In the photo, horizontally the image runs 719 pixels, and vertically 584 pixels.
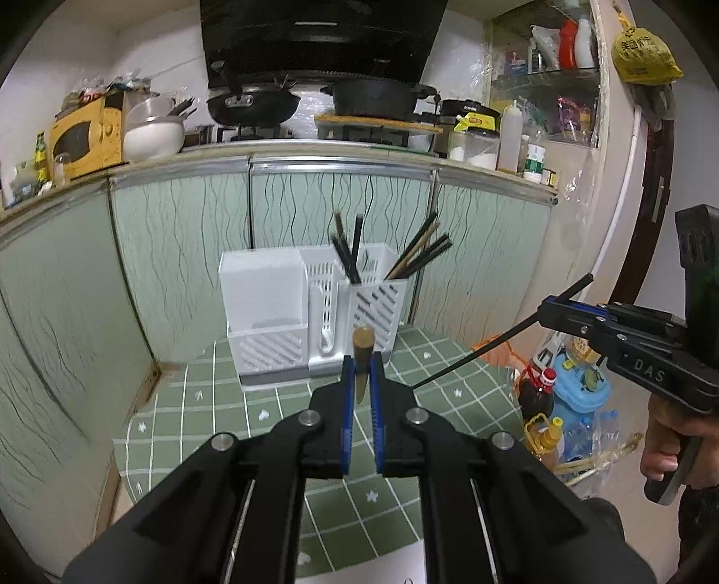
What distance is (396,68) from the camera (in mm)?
817

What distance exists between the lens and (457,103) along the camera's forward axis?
0.796 meters

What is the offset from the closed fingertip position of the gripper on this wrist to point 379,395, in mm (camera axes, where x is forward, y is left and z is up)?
(-41, -7, 2)

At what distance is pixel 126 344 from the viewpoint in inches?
25.30

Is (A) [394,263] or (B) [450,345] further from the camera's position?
(B) [450,345]

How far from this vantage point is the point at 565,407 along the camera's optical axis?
654 mm

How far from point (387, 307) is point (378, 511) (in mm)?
262

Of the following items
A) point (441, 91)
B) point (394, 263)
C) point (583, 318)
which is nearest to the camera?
point (583, 318)

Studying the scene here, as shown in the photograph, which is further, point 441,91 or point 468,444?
point 441,91

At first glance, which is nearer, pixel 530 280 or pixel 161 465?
pixel 161 465

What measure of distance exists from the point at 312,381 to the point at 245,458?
34.8 centimetres

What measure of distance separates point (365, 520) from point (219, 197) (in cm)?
69.2

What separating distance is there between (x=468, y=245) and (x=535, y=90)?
772mm

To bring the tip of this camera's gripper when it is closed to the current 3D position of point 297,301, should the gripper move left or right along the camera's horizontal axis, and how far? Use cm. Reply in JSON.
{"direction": "left", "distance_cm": 7.7}

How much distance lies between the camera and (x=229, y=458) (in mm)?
56

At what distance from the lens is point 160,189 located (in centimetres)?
53.3

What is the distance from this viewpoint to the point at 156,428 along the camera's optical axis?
0.273 m

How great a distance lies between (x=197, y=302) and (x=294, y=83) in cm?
74.8

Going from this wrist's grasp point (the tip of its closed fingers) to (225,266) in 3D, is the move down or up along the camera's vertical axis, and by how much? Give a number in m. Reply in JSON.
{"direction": "up", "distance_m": 0.072}

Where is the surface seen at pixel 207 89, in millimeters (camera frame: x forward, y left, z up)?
(806, 657, 903)

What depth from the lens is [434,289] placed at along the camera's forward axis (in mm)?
779

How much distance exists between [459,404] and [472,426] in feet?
0.147

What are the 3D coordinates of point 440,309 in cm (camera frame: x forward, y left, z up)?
(81.9, -24.8, -3.6)

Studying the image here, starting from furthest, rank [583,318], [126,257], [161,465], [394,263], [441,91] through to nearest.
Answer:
[441,91]
[126,257]
[394,263]
[161,465]
[583,318]

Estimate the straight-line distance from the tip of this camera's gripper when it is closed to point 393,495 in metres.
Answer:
0.234

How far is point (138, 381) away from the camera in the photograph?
691 mm

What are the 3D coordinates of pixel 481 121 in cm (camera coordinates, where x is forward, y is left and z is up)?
(77.4, -43.8, 63.1)
